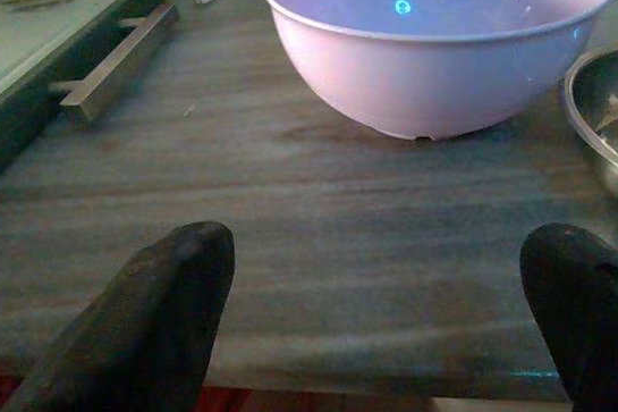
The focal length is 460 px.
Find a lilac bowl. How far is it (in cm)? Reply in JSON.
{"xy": [438, 41], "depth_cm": 14.1}
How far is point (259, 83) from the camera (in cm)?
25.7
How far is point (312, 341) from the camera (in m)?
0.143
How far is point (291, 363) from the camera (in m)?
0.140
